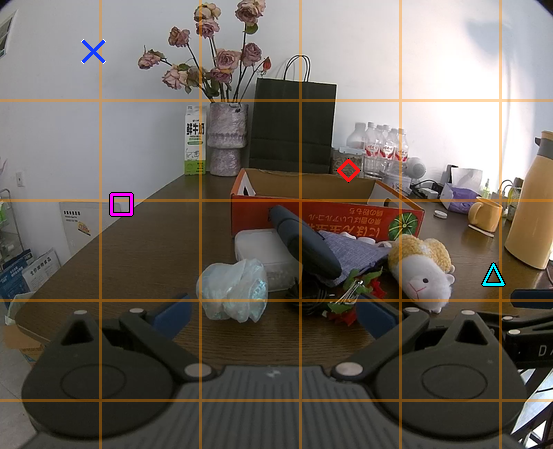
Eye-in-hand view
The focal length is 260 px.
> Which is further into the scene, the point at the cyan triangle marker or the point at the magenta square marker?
The point at the magenta square marker.
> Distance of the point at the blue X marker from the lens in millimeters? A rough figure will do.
Approximately 701 mm.
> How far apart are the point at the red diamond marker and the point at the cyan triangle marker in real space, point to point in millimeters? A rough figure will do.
Approximately 566 mm.
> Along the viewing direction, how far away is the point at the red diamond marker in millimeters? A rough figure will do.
Approximately 811 mm.
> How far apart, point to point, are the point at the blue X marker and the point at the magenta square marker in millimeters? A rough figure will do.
Approximately 735 mm.
